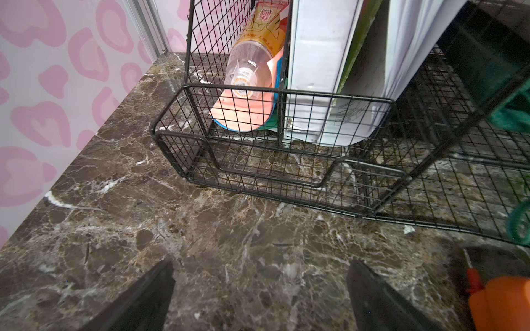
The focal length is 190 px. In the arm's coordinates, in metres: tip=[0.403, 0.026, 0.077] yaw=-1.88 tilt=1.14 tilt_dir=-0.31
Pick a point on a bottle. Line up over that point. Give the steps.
Bottle: pixel (246, 74)
Going straight down, the gripper lands at: (259, 288)
Offset right in the image ≈ -0.014 m
Offset up in the image ≈ 0.196 m
Image right, in the arm's axes = (cos(yaw), sin(yaw)) = (cos(-1.88), sin(-1.88)) = (-0.304, -0.953)
Image up, in the arm's axes = (-sin(yaw), cos(yaw)) = (0.953, -0.304)
Move = offset right × image right + offset up × image up = -0.014 × (-0.304, -0.953) + 0.196 × (0.953, -0.304) = (0.191, -0.046) m
Goal = tip + move = (0.403, 0.026) + (0.191, -0.046) = (0.594, -0.020) m
Distance to move = √(0.191² + (-0.046)²) = 0.196 m
Already lined up (within 0.02 m)? 0.196 ≥ 0.02, so no
